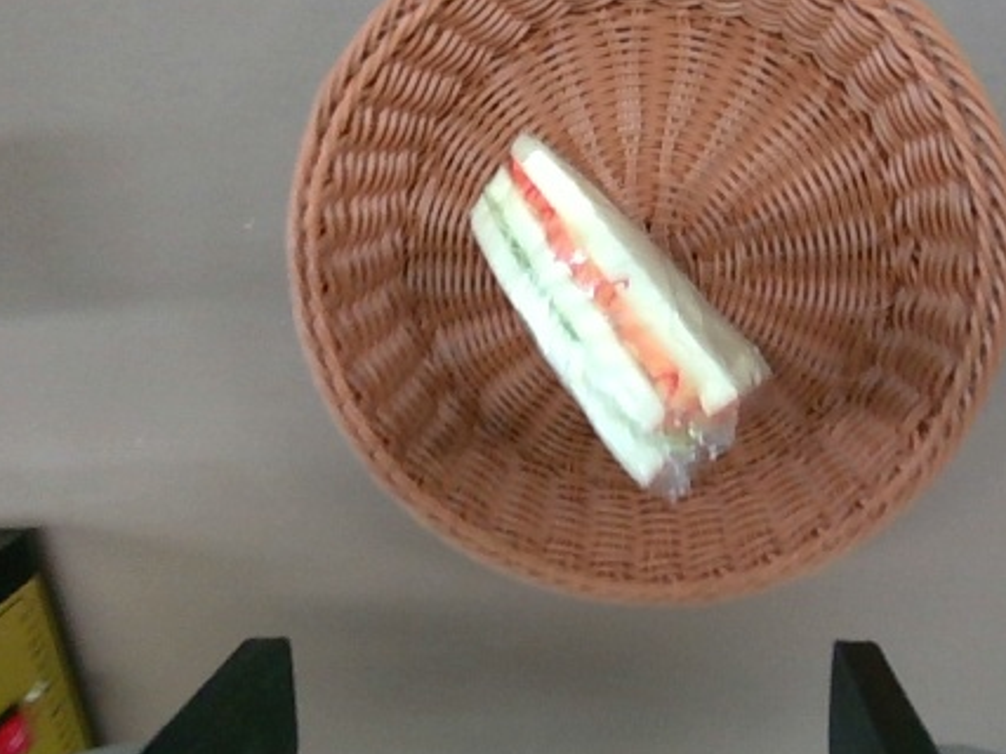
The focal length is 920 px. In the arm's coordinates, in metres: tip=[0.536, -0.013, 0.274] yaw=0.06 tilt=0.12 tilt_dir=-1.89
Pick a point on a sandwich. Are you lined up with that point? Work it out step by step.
Sandwich: pixel (613, 316)
Spot straight below the gripper: (620, 389)
Gap right in the image ≈ -0.003 m
Gap up in the image ≈ 0.022 m
Image right, in the arm's axes = (cos(yaw), sin(yaw)) = (cos(0.06), sin(0.06)) = (0.998, 0.060)
Image up, in the arm's axes = (-sin(yaw), cos(yaw)) = (-0.060, 0.998)
Move = gap right × image right + gap up × image up = -0.003 × (0.998, 0.060) + 0.022 × (-0.060, 0.998) = (-0.004, 0.022) m
Goal = tip + move = (0.536, -0.013) + (-0.004, 0.022) = (0.532, 0.009) m
Length of the move = √((-0.004)² + 0.022²) = 0.022 m
Lined up (within 0.02 m)? 0.022 ≥ 0.02, so no
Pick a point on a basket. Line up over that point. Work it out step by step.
Basket: pixel (868, 137)
Spot straight below the gripper: (620, 389)
Gap right in the image ≈ 0.101 m
Gap up in the image ≈ 0.079 m
Image right, in the arm's axes = (cos(yaw), sin(yaw)) = (cos(0.06), sin(0.06)) = (0.998, 0.060)
Image up, in the arm's axes = (-sin(yaw), cos(yaw)) = (-0.060, 0.998)
Move = gap right × image right + gap up × image up = 0.101 × (0.998, 0.060) + 0.079 × (-0.060, 0.998) = (0.096, 0.085) m
Goal = tip + move = (0.536, -0.013) + (0.096, 0.085) = (0.632, 0.072) m
Length of the move = √(0.096² + 0.085²) = 0.128 m
Lined up before moving (within 0.02 m)? 0.128 ≥ 0.02, so no
